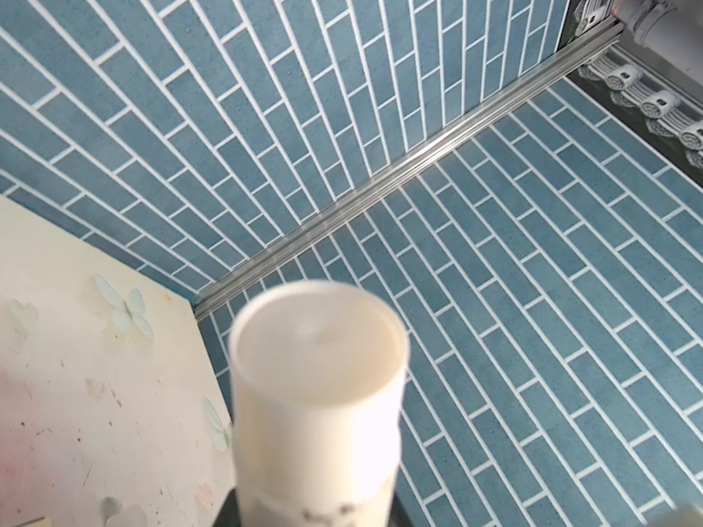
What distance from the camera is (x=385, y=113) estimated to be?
0.746 metres

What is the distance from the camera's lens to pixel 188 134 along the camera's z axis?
56.6 cm

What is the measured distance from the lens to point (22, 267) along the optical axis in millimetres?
437

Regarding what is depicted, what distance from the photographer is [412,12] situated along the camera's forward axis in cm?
61.1

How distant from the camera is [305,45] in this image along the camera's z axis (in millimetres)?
560

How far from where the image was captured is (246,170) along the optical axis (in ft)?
2.200

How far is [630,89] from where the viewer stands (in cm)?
84.4

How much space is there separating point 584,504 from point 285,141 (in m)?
0.636

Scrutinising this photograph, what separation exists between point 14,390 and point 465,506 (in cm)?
59.6

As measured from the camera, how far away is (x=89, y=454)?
1.312ft

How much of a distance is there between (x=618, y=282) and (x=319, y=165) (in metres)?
0.505

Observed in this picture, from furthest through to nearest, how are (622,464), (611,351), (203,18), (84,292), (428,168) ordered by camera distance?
(428,168)
(611,351)
(622,464)
(84,292)
(203,18)

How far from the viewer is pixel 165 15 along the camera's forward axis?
44.1 centimetres

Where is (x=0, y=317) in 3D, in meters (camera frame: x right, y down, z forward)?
(-0.325, 0.045, 0.379)

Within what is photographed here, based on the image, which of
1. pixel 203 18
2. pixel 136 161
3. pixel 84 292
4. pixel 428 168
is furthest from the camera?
pixel 428 168

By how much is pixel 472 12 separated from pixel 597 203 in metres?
0.363

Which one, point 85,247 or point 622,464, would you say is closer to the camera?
point 85,247

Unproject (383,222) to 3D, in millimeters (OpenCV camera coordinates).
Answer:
(55, -72, 851)

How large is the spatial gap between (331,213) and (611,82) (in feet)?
1.843

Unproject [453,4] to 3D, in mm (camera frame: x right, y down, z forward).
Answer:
(141, -347, 640)

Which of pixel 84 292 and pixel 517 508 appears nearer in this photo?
pixel 84 292

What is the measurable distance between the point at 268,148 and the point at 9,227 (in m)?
0.348

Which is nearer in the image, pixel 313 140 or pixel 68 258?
pixel 68 258
